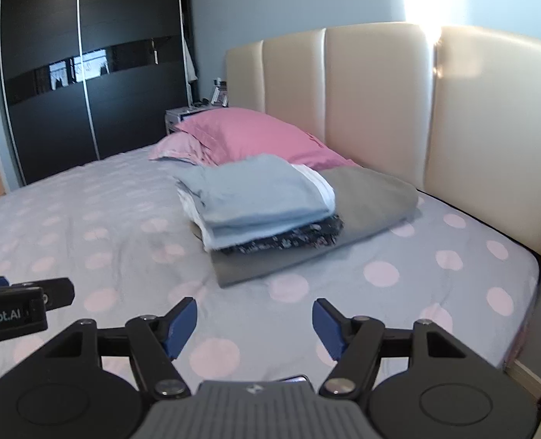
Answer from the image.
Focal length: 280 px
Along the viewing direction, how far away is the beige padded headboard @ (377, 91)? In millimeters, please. 863mm
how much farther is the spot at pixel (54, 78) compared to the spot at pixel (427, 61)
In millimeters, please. 1068mm
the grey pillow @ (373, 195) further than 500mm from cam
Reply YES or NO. YES
